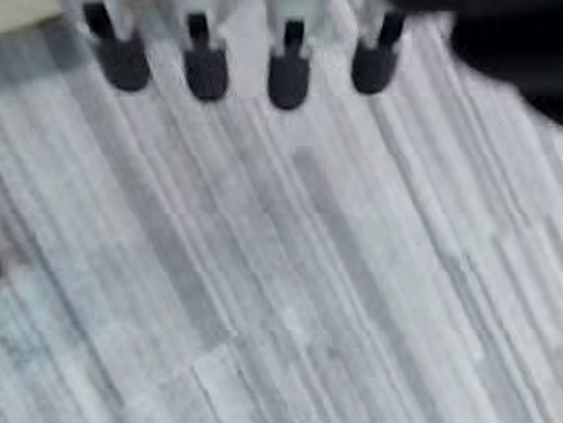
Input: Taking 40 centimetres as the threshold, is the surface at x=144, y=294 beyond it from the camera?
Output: yes
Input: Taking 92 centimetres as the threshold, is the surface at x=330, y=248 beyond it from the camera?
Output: no
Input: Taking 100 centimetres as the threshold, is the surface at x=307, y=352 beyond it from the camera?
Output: no
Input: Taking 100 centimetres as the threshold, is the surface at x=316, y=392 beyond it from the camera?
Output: no
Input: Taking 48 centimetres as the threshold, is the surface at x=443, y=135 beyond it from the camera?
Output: yes
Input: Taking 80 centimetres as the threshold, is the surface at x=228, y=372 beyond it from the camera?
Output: no
